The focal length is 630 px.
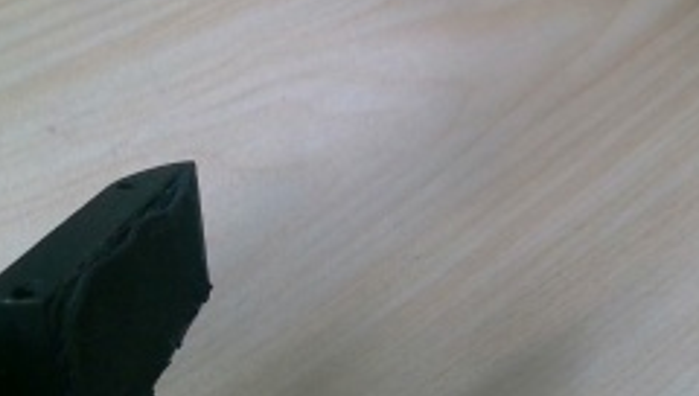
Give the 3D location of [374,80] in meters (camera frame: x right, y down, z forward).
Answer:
(0.006, -0.029, 0.153)

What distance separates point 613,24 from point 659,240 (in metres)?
0.06

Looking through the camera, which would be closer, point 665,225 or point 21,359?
point 21,359

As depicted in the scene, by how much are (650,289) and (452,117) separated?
0.06m

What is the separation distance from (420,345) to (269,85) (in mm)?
70

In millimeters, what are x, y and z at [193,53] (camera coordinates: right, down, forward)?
(-37, -35, 157)

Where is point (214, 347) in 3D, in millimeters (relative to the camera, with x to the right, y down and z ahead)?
(-27, 30, 132)

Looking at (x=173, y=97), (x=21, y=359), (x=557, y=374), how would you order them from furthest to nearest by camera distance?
(x=173, y=97), (x=557, y=374), (x=21, y=359)

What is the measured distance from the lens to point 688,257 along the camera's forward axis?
135 millimetres

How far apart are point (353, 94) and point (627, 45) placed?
0.07m

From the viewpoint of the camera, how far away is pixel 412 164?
0.14m

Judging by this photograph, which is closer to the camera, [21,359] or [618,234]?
[21,359]

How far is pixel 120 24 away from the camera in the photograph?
16.0 centimetres

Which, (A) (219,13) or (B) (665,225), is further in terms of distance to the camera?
(A) (219,13)

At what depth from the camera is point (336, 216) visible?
0.14 metres

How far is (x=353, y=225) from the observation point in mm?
140

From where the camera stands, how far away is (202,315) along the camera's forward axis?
0.440ft

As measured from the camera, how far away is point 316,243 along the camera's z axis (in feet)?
0.46

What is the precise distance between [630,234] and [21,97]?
143 mm

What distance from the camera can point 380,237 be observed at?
0.14m

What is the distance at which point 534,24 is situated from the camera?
15.8 cm

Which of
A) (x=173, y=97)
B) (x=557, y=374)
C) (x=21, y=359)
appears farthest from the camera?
(x=173, y=97)

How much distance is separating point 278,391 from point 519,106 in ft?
0.28
